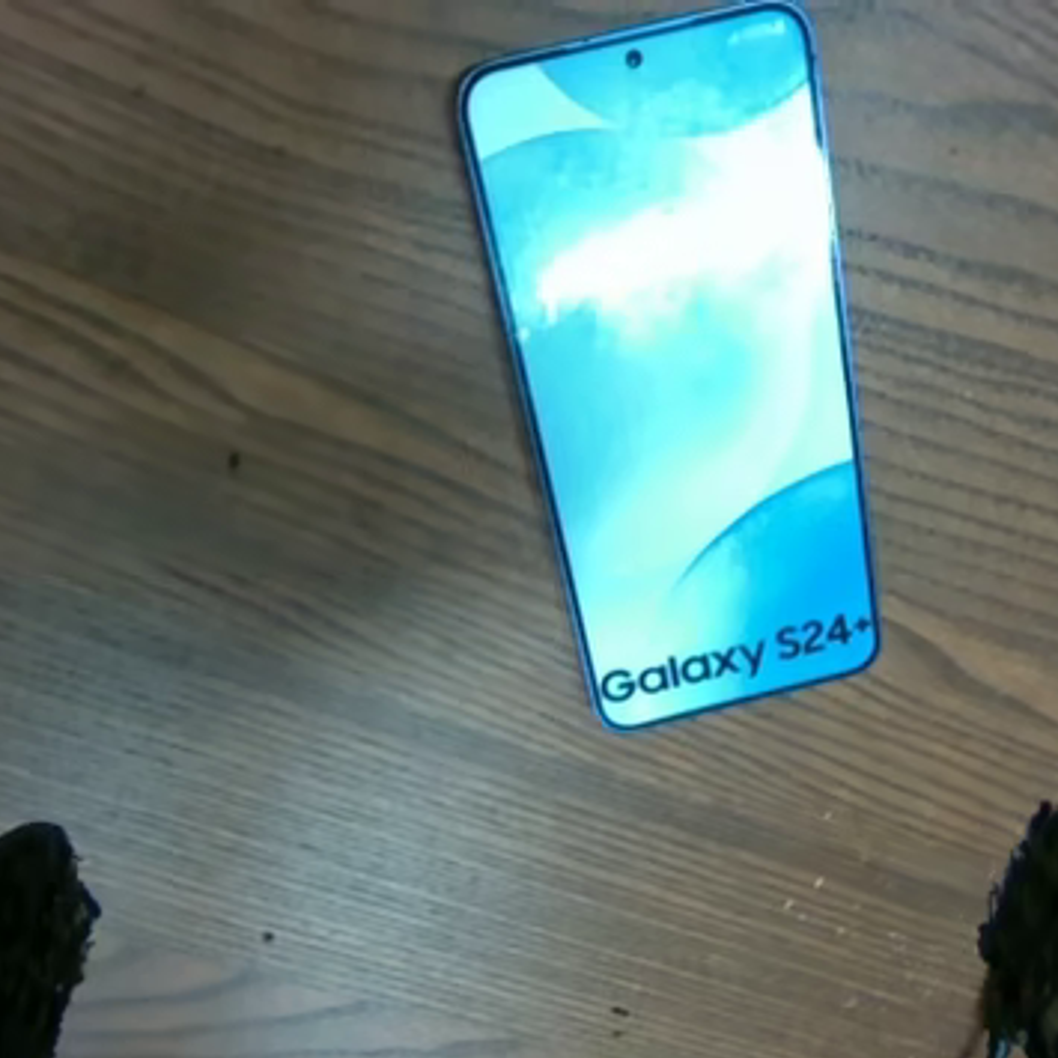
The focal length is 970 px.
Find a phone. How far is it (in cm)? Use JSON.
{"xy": [689, 356], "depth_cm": 21.6}
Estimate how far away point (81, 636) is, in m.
0.23
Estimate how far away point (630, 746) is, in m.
0.26
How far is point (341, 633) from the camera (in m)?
0.24
